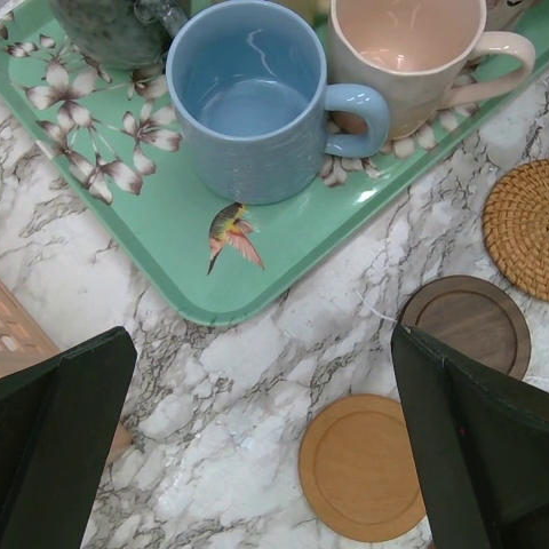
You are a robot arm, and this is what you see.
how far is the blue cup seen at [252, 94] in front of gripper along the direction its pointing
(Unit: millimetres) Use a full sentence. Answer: Depth-wise, along the approach, the blue cup seen at [252, 94] lies in front of the fingers by 234 millimetres.
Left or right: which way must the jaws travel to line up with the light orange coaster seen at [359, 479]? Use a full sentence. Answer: Horizontally, the light orange coaster seen at [359, 479] is offset from the gripper to the right.
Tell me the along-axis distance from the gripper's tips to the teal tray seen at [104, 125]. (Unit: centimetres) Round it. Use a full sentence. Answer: In the gripper's forward direction, the gap from the tips to the teal tray seen at [104, 125] measures 23 centimetres.
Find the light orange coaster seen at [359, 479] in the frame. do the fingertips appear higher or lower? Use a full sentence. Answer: In the frame, the fingertips appear higher than the light orange coaster seen at [359, 479].
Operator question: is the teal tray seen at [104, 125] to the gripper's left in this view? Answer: yes
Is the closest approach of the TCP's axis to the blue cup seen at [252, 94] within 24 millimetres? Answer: no
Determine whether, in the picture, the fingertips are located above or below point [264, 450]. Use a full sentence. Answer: The fingertips appear above point [264, 450] in the picture.
